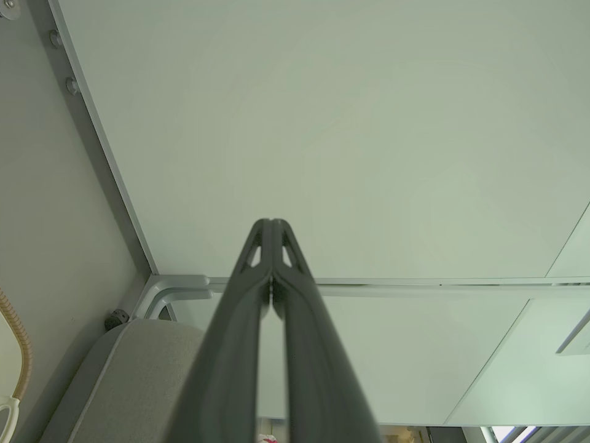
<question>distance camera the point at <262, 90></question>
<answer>Approximately 580 millimetres.</answer>
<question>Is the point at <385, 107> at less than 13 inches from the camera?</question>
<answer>No.</answer>
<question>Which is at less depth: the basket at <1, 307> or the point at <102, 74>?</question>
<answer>The basket at <1, 307>.</answer>
